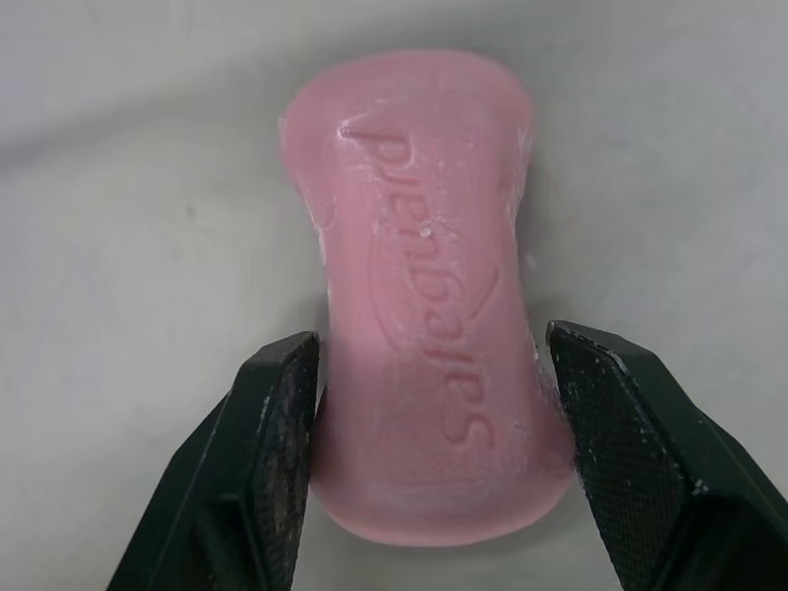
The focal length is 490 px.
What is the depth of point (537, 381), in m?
0.09
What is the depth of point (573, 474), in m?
0.09
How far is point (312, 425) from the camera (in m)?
0.09
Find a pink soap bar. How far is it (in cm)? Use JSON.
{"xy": [445, 437], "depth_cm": 8.1}
